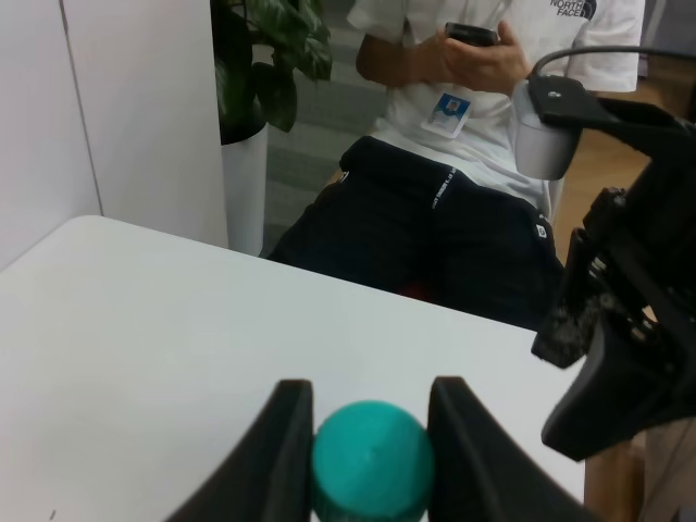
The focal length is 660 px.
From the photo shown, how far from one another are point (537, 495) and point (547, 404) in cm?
50.4

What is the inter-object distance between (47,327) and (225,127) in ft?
2.008

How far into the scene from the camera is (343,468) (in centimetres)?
10.9

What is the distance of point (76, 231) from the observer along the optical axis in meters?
0.710

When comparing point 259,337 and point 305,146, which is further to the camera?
point 305,146

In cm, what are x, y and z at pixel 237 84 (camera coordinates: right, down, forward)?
(-18.8, -29.0, 106.8)

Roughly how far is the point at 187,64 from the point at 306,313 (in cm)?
37.5

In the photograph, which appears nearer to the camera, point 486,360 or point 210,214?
point 486,360

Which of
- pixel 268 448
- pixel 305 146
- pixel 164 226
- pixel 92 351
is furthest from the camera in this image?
pixel 305 146

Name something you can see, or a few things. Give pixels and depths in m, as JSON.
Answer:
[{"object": "test tube", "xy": [372, 467], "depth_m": 0.110}]

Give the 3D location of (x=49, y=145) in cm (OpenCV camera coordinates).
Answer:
(-29.1, -11.4, 63.7)

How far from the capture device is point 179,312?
2.023 feet

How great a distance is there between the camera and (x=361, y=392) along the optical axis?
1.816ft

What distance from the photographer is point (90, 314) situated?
605mm

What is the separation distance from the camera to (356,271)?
87.4 centimetres

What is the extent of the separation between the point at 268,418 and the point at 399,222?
2.714 ft

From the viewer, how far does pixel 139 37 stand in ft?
2.328

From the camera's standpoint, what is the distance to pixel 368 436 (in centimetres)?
11.4
